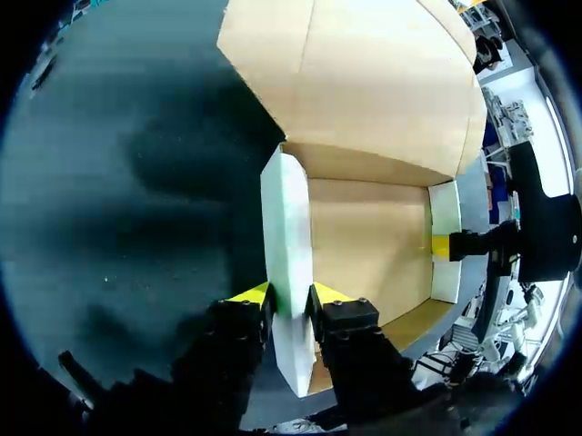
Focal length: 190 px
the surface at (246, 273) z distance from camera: 10.9 cm.
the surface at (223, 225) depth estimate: 10.7 cm.
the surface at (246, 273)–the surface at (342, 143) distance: 9.0 cm.
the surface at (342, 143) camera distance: 8.6 cm.
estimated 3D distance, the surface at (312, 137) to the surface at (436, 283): 20.9 cm.
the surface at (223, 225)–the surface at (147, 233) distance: 4.9 cm.
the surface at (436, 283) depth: 16.3 cm.
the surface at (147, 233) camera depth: 9.0 cm.
